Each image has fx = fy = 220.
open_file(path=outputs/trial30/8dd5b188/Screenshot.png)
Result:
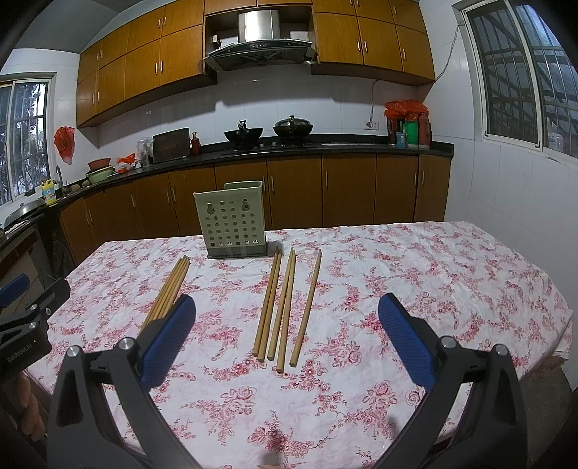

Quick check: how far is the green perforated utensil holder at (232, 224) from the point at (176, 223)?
They're about 146 centimeters apart.

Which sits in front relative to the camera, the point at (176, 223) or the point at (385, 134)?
I'd say the point at (176, 223).

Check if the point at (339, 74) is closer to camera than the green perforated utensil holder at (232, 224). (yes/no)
No.

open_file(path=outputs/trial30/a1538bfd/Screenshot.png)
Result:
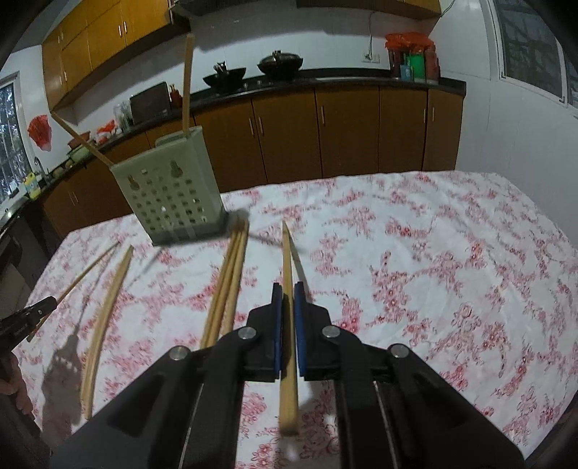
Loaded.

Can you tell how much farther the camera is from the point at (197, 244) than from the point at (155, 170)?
About 7 centimeters further away.

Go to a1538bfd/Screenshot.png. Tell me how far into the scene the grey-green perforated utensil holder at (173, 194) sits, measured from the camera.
Around 26 centimeters.

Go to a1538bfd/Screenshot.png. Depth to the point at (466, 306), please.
I'd say 16 centimeters.

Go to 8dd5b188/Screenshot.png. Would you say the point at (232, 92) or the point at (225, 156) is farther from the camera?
The point at (232, 92), I'd say.

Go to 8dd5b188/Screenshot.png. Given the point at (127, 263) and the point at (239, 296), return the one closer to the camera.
Should be the point at (239, 296).

